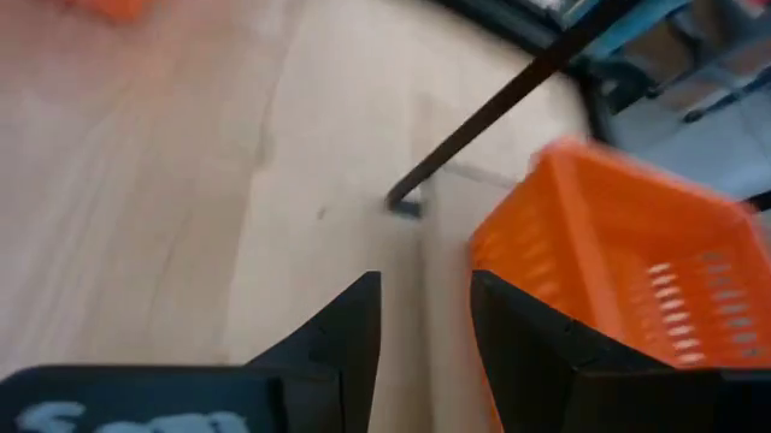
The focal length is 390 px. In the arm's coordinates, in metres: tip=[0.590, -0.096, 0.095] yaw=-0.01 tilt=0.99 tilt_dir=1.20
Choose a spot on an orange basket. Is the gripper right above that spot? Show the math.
Orange basket: at (635, 250)
Going straight down, the gripper lands at: (322, 345)
Error right in the image ≈ 0.157 m
Error up in the image ≈ 0.058 m
Image right, in the arm's axes = (cos(yaw), sin(yaw)) = (cos(-0.01), sin(-0.01)) = (1.000, -0.010)
Image up, in the arm's axes = (-sin(yaw), cos(yaw)) = (0.010, 1.000)
Move = error right · image right + error up · image up = 0.157 · (1.000, -0.010) + 0.058 · (0.010, 1.000) = (0.158, 0.056) m
Target = tip + move = (0.590, -0.096) + (0.158, 0.056) = (0.748, -0.040) m
Distance to move = √(0.158² + 0.056²) = 0.168 m
Lined up (within 0.02 m)? 0.168 ≥ 0.02, so no
